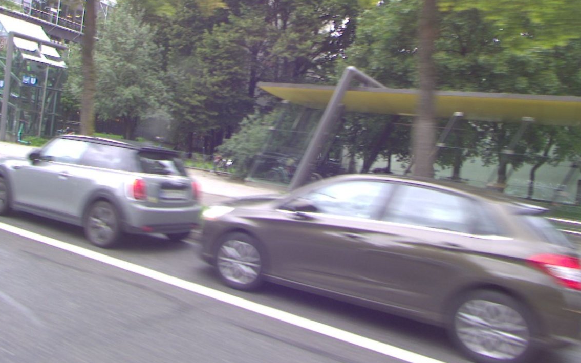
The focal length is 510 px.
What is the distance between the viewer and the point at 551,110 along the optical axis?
47.1 feet

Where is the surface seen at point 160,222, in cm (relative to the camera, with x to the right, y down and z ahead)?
(-178, 54, 687)

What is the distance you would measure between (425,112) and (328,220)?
10.7 feet

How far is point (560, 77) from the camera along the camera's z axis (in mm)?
19870

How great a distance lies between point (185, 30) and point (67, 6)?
16.8 m

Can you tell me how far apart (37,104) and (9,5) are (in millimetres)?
13366

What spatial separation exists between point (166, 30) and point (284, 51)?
788 centimetres

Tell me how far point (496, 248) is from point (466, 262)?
283 mm

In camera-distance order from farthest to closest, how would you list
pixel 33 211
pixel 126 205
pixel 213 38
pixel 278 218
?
pixel 213 38, pixel 33 211, pixel 126 205, pixel 278 218

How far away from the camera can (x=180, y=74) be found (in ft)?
87.7

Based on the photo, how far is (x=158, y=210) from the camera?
6.83m

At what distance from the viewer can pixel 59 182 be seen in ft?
23.4

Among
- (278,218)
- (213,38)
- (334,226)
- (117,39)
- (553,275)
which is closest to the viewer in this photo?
(553,275)

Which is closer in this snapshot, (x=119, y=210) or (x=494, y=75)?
(x=119, y=210)

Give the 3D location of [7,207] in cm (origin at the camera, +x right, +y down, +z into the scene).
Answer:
(-446, 40, 778)

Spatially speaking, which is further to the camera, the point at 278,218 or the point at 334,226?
the point at 278,218

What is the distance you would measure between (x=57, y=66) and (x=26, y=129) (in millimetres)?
4380

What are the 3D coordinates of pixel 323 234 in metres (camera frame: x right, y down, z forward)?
(0.33, 0.50, 5.16)

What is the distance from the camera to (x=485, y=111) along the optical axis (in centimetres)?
1587

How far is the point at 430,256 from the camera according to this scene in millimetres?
4678

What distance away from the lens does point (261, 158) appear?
1762 centimetres

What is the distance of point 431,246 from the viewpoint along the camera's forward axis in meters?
4.71

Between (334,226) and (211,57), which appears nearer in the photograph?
(334,226)
